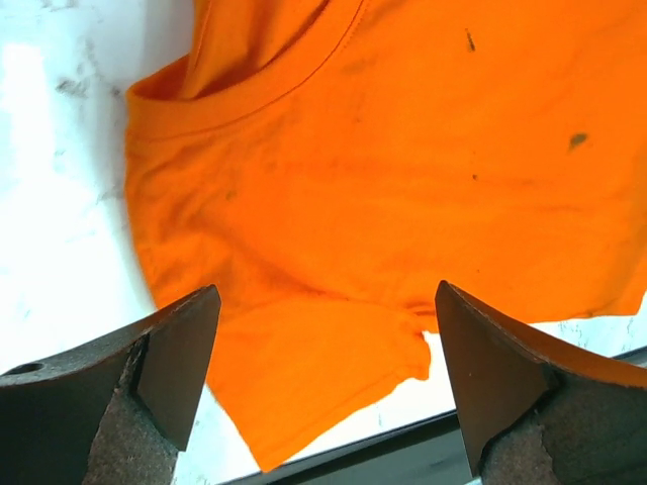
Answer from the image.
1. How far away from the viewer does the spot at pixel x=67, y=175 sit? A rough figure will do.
17 centimeters
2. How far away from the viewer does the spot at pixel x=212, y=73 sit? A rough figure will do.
18 centimeters
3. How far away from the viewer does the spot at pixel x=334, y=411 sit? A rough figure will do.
33 centimeters
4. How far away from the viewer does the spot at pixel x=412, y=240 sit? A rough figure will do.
28 centimeters
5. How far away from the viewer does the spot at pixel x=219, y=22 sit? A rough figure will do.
17 centimeters
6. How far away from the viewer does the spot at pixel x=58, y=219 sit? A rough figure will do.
18 centimeters
